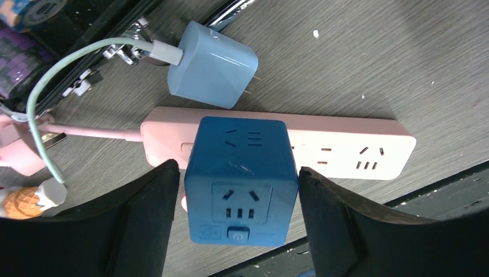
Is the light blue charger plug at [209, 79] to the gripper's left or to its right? I'm going with left.
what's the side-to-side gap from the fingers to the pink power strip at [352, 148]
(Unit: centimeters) My estimate is 8.3cm right.
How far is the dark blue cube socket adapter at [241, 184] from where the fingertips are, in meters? It's 0.026m.
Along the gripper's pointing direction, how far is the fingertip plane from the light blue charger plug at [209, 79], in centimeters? Close to 4.1cm.
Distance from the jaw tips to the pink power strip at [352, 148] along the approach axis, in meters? Roughly 0.031m ahead of the tips.
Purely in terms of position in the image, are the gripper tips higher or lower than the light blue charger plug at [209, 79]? The gripper tips are lower in the image.
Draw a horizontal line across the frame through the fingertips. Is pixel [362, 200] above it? No.
